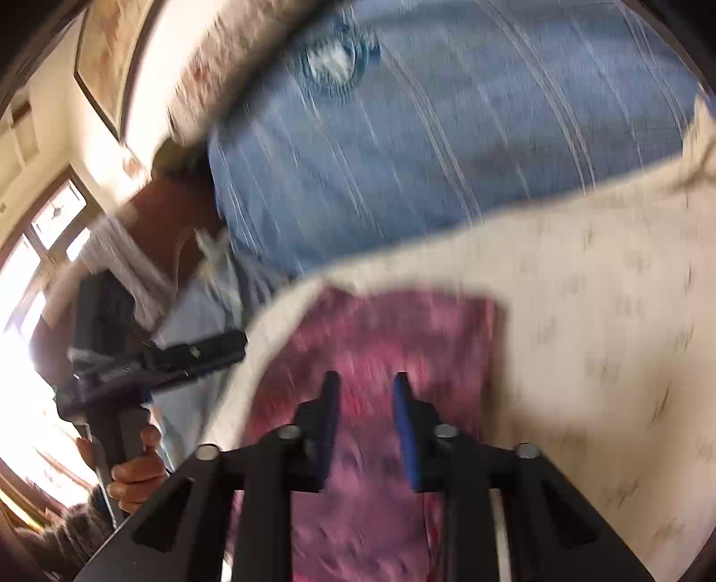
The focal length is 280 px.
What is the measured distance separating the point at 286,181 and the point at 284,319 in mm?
258

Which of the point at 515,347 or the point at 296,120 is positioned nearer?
the point at 515,347

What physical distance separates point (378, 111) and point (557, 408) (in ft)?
1.265

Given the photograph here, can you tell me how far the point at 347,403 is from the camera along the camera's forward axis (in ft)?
0.567

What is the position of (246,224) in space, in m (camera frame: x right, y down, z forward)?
(-0.275, -0.196, 0.595)

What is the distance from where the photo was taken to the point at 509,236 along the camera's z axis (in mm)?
245

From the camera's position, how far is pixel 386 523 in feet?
0.352

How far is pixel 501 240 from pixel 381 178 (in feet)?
0.650

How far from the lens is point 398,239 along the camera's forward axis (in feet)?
1.307

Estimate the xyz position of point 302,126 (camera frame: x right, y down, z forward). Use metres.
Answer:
(-0.100, -0.305, 0.386)

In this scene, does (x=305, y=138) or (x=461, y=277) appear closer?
(x=461, y=277)

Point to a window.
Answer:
(40, 251)

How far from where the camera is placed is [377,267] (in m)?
0.350

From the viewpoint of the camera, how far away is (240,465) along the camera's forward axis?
0.069 meters

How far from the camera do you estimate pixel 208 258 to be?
651 millimetres

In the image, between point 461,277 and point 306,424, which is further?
point 461,277

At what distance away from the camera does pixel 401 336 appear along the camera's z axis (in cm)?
19.2

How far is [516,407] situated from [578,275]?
0.117 meters
